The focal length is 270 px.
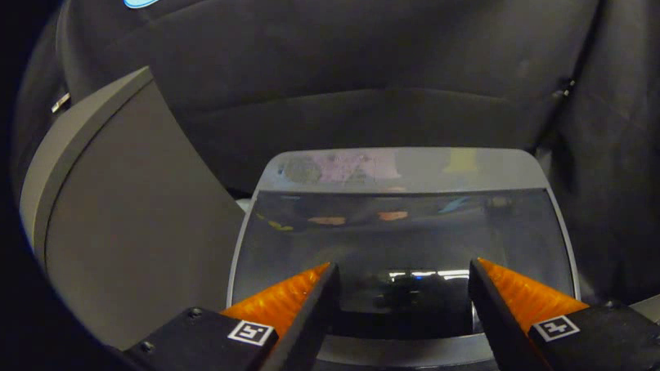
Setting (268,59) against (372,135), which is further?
(372,135)

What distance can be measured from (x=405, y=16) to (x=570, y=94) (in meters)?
0.546

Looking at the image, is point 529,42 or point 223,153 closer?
point 529,42

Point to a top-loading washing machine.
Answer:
(407, 170)

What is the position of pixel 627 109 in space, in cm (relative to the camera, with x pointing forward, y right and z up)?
(30.3, 68.5, 19.5)

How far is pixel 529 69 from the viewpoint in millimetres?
489

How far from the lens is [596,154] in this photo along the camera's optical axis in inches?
17.89

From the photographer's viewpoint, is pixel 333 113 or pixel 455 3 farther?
pixel 333 113

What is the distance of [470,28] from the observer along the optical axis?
44.1cm

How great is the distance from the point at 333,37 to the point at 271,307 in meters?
0.599

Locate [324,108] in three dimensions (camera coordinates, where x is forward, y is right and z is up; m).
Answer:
(0.687, -0.022, 0.232)

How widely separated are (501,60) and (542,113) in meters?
0.276

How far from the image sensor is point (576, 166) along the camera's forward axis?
21.36 inches

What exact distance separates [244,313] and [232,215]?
28.2 cm

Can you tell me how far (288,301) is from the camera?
0.383 ft

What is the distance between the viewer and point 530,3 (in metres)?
0.337

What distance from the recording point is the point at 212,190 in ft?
1.067

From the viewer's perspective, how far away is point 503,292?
9.8cm
